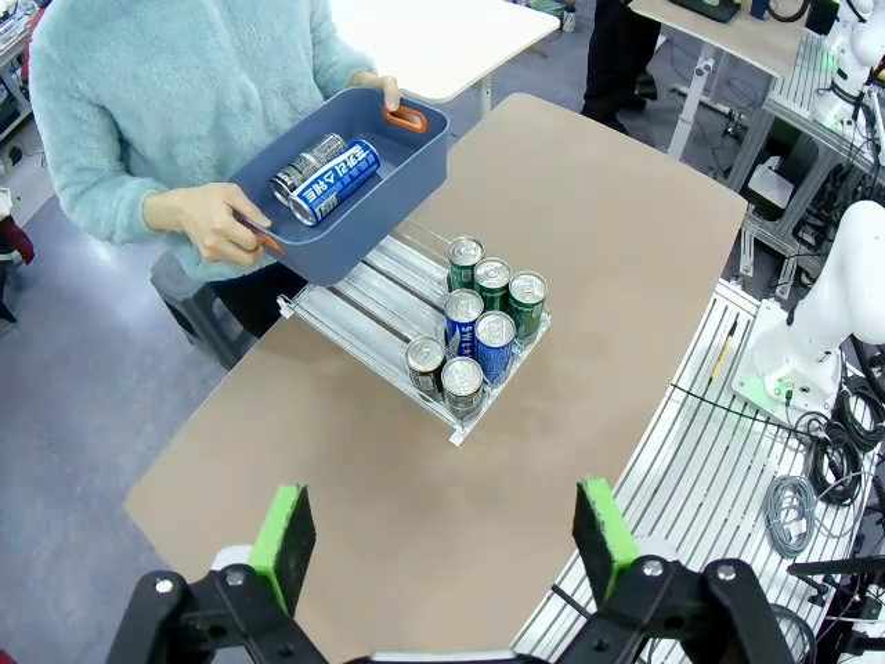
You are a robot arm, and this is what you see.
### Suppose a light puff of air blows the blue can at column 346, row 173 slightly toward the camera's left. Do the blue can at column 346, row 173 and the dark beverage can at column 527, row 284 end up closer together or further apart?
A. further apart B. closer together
A. further apart

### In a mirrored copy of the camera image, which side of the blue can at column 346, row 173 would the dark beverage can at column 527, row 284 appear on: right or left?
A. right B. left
B. left

